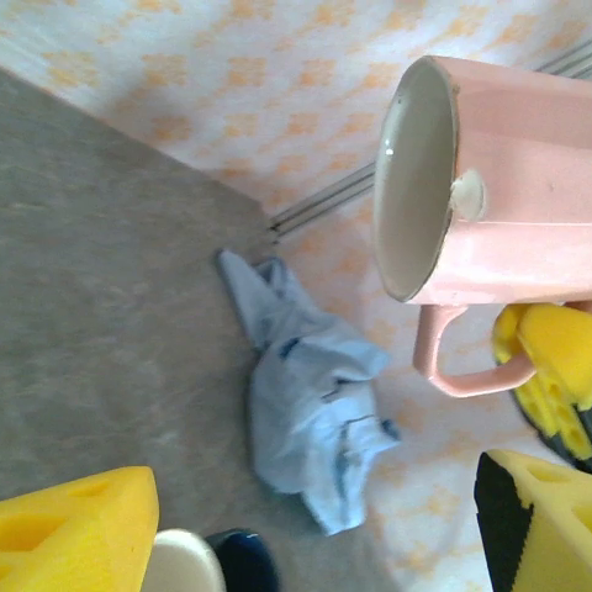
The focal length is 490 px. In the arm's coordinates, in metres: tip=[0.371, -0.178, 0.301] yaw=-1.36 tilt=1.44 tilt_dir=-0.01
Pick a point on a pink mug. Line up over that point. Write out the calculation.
Pink mug: pixel (529, 185)
Where the gripper would land: left of the picture
Error right in the picture ≈ 0.016 m
Error up in the picture ≈ 0.079 m
Picture right, in the arm's axes = (cos(yaw), sin(yaw)) = (cos(-1.36), sin(-1.36)) = (0.209, -0.978)
Picture up, in the arm's axes = (-sin(yaw), cos(yaw)) = (0.978, 0.209)
Move = error right × picture right + error up × picture up = 0.016 × (0.209, -0.978) + 0.079 × (0.978, 0.209) = (0.081, 0.001) m
Goal = tip + move = (0.371, -0.178) + (0.081, 0.001) = (0.452, -0.177) m
Distance to move = √(0.081² + 0.001²) = 0.081 m
Lined up already (within 0.02 m)? 0.081 ≥ 0.02, so no
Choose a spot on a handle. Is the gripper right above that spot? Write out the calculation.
Handle: pixel (516, 373)
Where the gripper would land: left of the picture
Error right in the picture ≈ 0.092 m
Error up in the picture ≈ 0.076 m
Picture right, in the arm's axes = (cos(yaw), sin(yaw)) = (cos(-1.36), sin(-1.36)) = (0.209, -0.978)
Picture up, in the arm's axes = (-sin(yaw), cos(yaw)) = (0.978, 0.209)
Move = error right × picture right + error up × picture up = 0.092 × (0.209, -0.978) + 0.076 × (0.978, 0.209) = (0.094, -0.074) m
Goal = tip + move = (0.371, -0.178) + (0.094, -0.074) = (0.465, -0.252) m
Distance to move = √(0.094² + (-0.074)²) = 0.120 m
Lined up (within 0.02 m)? 0.120 ≥ 0.02, so no
